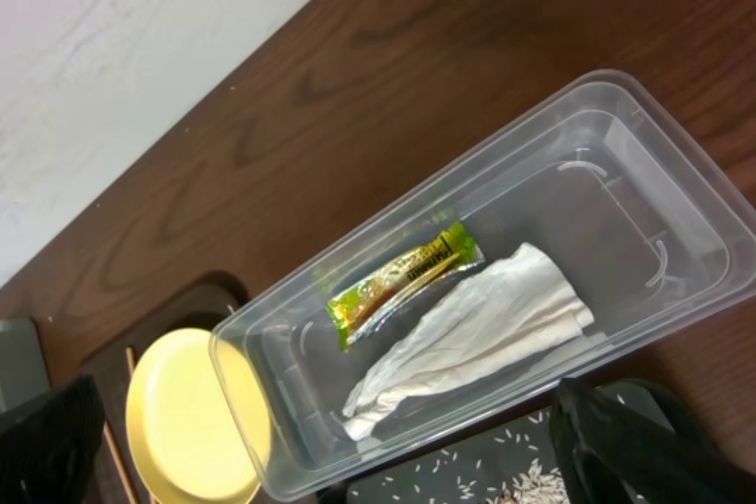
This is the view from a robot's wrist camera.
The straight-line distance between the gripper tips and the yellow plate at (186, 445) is 17.2 inches.
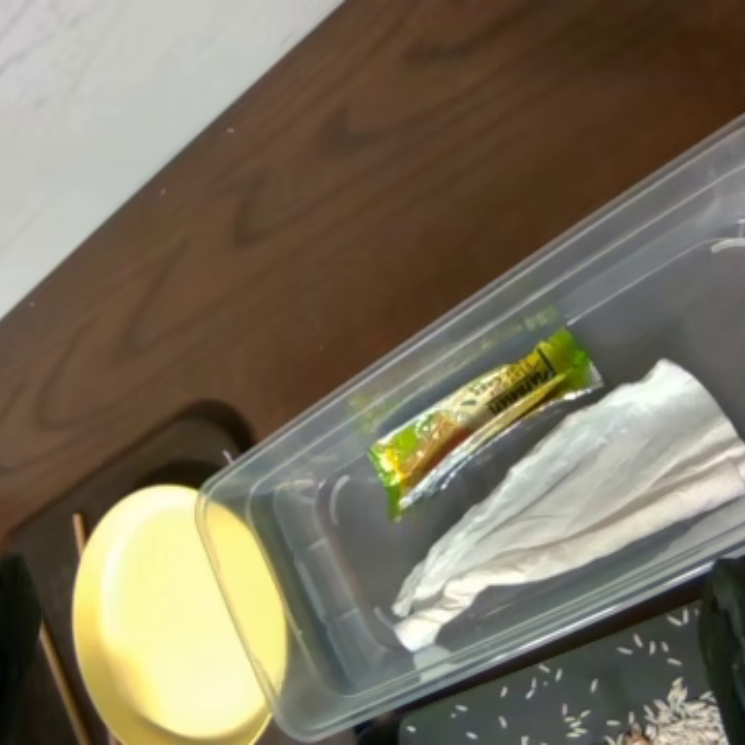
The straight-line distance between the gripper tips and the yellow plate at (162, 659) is 17.2 inches.
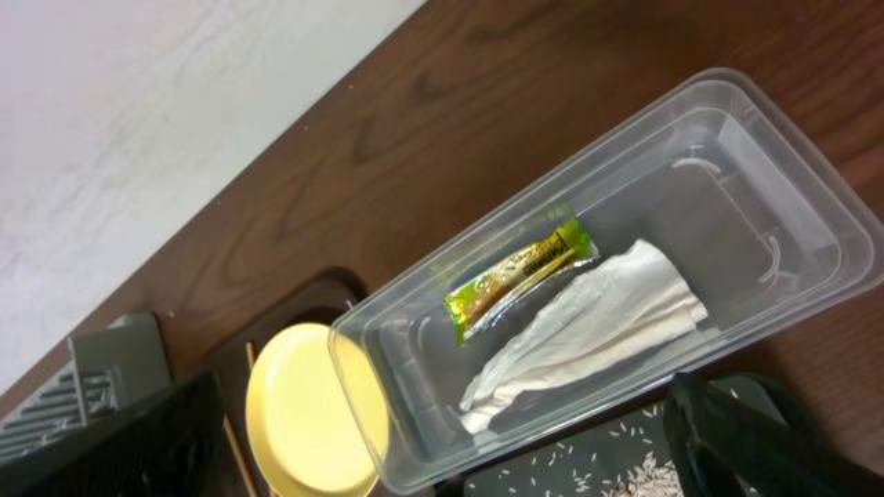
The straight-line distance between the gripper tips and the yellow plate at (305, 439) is 17.2 inches.
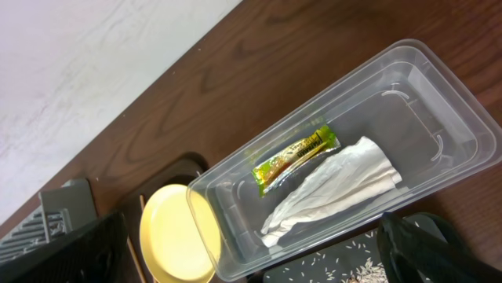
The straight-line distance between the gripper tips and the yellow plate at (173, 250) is 17.2 inches.
